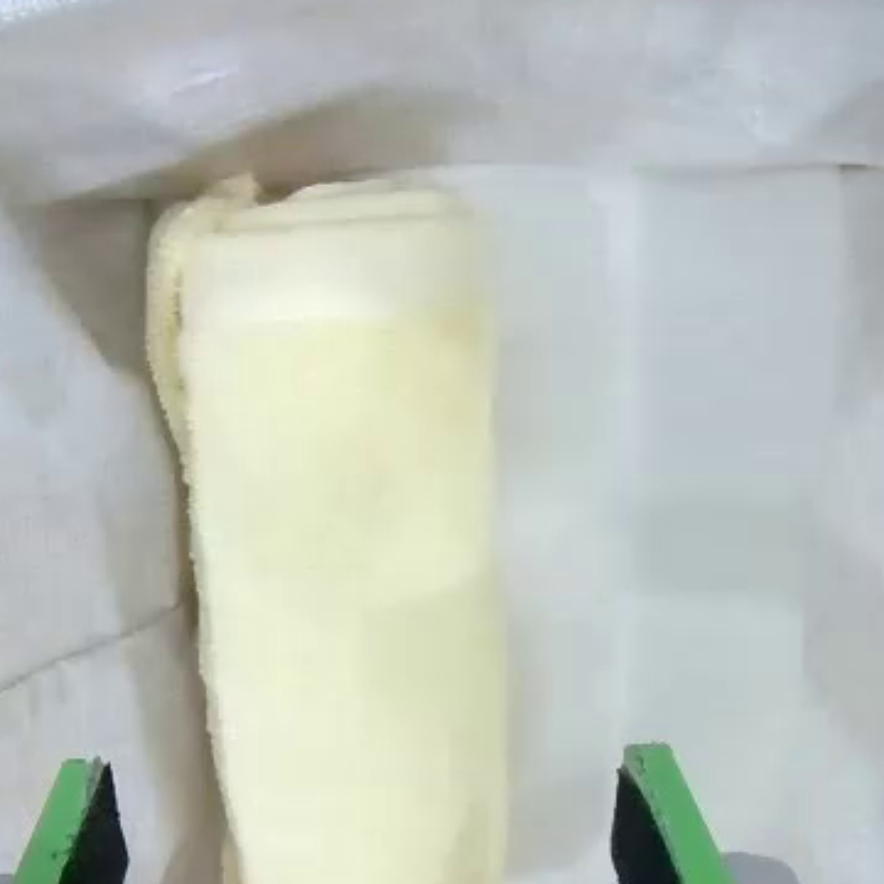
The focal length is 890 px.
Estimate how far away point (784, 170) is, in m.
0.197
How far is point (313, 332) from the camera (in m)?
0.176
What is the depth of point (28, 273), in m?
0.178
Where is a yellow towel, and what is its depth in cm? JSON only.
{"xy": [320, 340], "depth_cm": 17.6}
